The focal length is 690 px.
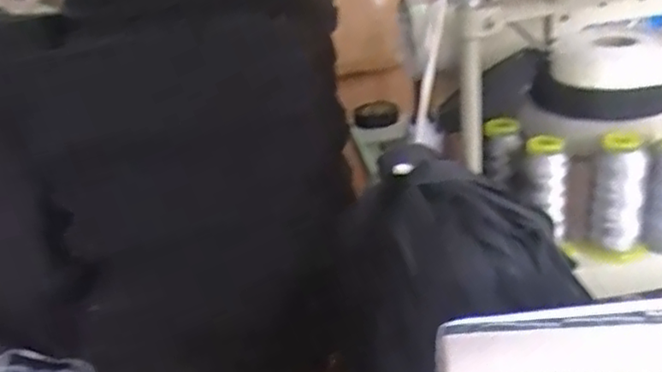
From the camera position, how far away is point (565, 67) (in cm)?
66.6

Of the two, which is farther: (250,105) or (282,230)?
(250,105)

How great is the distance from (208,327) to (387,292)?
18.5cm

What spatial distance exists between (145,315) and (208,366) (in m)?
0.083

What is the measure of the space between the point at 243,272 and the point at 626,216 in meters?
0.363

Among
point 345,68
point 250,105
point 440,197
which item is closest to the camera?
point 440,197

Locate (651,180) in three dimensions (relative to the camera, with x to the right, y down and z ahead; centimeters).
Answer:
(29.1, -0.5, 62.0)

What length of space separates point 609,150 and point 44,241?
0.578 meters

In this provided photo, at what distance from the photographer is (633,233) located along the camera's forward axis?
0.640 metres

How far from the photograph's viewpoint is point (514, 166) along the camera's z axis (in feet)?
2.270

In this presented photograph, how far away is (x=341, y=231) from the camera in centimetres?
63.4

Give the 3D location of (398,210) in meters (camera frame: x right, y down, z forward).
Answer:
(0.059, 0.022, 0.599)

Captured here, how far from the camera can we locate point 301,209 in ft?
2.040

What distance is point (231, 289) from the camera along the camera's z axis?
0.665 m

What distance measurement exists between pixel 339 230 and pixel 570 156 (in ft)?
0.732

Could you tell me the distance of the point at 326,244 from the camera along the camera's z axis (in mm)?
643

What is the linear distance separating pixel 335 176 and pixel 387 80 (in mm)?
1414

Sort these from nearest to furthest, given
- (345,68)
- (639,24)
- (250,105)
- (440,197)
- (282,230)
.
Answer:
(440,197), (282,230), (250,105), (639,24), (345,68)

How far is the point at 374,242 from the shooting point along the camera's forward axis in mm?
633

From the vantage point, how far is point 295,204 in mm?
618

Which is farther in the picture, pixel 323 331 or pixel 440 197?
pixel 323 331

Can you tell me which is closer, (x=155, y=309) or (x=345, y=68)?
(x=155, y=309)

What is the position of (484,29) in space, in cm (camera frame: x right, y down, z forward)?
(13.0, -13.2, 58.0)
